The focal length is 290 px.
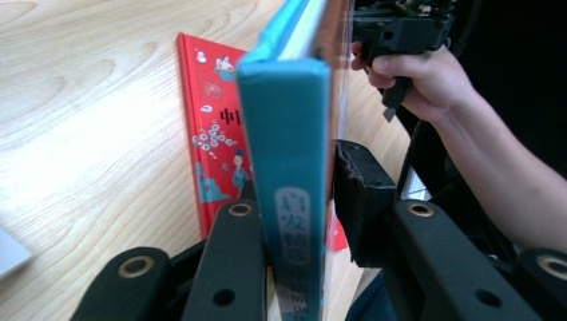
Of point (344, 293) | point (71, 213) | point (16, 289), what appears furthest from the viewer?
point (344, 293)

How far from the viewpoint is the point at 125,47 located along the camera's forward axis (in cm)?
26.5

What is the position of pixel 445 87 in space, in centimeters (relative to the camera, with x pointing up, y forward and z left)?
(8.0, 31.5, -17.8)

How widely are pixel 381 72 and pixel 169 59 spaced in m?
0.219

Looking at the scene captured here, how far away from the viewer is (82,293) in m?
0.192

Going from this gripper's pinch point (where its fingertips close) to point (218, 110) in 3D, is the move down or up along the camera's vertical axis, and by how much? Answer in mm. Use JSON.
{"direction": "up", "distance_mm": 53}

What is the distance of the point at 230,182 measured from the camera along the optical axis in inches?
10.87

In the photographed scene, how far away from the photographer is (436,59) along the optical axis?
0.301m

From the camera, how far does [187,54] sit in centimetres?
29.2

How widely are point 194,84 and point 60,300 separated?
0.658 ft

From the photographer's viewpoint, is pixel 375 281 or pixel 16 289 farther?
pixel 375 281

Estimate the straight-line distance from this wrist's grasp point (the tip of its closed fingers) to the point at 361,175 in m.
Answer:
0.031

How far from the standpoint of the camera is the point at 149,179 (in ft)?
0.791

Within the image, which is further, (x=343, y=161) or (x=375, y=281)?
(x=375, y=281)

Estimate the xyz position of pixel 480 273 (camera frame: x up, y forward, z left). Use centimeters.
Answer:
(-2.1, 5.4, -3.7)

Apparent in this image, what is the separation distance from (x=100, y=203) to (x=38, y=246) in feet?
0.142

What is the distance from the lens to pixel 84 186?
21.2 cm

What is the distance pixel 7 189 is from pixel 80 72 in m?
0.103

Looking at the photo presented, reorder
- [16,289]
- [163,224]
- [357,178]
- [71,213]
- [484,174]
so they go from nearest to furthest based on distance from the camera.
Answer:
[357,178] < [16,289] < [71,213] < [163,224] < [484,174]

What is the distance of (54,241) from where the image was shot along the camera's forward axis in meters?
0.191

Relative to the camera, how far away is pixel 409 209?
0.075 metres

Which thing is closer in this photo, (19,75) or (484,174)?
(19,75)

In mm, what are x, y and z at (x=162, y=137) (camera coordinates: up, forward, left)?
(21, 261, 109)

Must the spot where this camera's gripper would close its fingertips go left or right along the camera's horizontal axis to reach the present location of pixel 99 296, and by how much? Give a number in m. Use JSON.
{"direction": "left", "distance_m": 0.043}

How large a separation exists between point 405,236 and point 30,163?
9.42 inches

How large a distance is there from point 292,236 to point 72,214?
0.204 m

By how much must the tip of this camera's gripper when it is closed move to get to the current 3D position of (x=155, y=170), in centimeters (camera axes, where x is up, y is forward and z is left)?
(-0.7, 13.6, 11.9)
